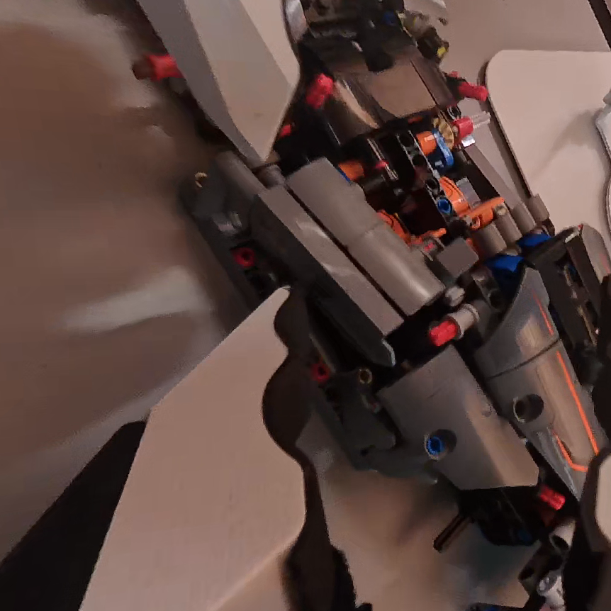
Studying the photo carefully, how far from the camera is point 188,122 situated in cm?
19.8

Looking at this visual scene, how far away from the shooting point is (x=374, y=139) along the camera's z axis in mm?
173

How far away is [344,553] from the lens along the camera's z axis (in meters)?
0.170

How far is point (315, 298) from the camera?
6.14 inches

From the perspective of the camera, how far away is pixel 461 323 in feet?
0.490

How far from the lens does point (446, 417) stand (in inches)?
5.76

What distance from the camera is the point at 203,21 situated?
99 millimetres
